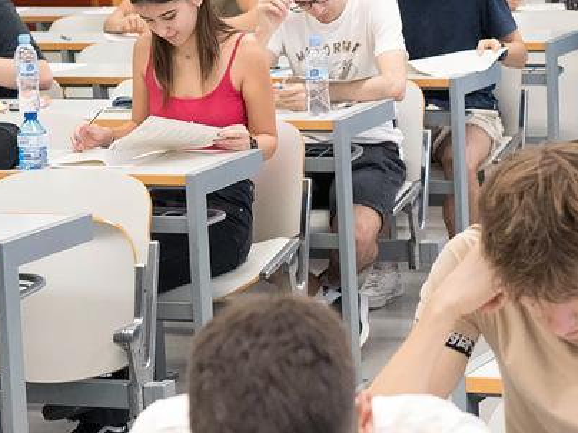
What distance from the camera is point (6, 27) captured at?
5971mm

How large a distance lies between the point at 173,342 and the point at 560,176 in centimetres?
389

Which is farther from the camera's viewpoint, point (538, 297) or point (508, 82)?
point (508, 82)

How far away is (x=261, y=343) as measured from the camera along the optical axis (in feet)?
5.10

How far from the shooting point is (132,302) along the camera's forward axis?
169 inches

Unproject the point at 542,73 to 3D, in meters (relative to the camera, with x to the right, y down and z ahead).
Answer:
(0.93, -0.53, 6.67)

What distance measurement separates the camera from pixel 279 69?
6557 mm

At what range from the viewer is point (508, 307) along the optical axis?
2444mm

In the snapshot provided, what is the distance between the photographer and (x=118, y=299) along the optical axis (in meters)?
4.28

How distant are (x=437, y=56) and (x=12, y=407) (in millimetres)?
3016

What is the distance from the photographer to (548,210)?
7.10 feet

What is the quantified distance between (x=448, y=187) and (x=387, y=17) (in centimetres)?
71

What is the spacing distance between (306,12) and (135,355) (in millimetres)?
1992

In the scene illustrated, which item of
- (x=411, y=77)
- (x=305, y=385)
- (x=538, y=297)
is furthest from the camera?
(x=411, y=77)

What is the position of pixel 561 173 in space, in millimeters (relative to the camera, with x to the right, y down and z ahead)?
(328, -52, 2180)

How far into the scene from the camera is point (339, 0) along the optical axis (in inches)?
234

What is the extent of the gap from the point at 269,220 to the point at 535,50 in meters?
2.03

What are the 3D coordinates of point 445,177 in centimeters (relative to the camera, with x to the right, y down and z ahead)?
(56, -14, 645)

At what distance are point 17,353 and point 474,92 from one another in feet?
9.67

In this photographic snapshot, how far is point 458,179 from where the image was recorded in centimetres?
618

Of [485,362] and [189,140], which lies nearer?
[485,362]

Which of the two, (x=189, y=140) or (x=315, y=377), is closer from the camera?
(x=315, y=377)

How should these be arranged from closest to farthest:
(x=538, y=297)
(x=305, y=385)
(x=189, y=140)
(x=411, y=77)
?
(x=305, y=385), (x=538, y=297), (x=189, y=140), (x=411, y=77)
